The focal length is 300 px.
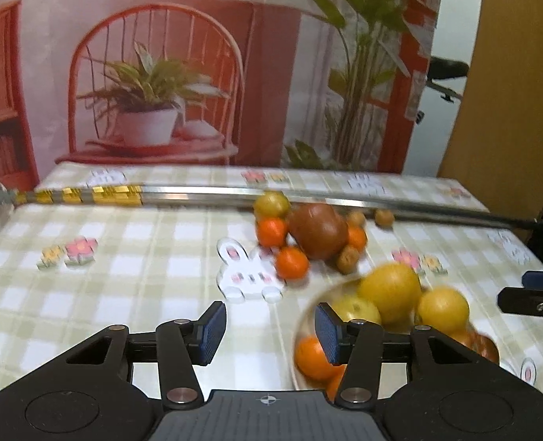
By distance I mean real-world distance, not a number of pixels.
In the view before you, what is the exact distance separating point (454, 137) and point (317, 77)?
0.393m

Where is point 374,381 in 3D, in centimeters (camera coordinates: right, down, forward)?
(2.5, 3.9, 6.1)

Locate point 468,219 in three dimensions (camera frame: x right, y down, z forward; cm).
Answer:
(36.2, -0.6, 45.4)

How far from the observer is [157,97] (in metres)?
0.612

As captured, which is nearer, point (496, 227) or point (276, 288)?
point (276, 288)

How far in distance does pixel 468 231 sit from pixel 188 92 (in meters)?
0.657

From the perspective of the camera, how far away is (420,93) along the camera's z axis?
0.737 meters

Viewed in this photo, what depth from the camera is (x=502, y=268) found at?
0.365 m

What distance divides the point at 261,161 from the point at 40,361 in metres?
0.680

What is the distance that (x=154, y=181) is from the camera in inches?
17.97

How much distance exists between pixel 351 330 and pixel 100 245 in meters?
0.324

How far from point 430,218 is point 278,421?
0.484 meters

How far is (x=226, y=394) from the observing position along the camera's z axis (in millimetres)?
59

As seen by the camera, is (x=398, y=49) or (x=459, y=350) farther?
(x=398, y=49)

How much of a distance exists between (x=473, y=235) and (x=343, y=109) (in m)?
0.461

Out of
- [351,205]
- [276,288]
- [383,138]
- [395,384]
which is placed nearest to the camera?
[395,384]

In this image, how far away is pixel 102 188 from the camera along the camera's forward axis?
38.5cm

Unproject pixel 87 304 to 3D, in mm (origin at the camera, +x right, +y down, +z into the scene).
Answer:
(-184, 81, 243)

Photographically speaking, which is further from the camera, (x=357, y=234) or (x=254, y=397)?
(x=357, y=234)

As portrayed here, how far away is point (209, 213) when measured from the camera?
15.54 inches

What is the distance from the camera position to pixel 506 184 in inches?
21.98

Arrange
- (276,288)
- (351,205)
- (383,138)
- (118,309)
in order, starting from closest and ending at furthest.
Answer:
1. (118,309)
2. (276,288)
3. (351,205)
4. (383,138)

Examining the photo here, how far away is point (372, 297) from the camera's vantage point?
0.236 meters
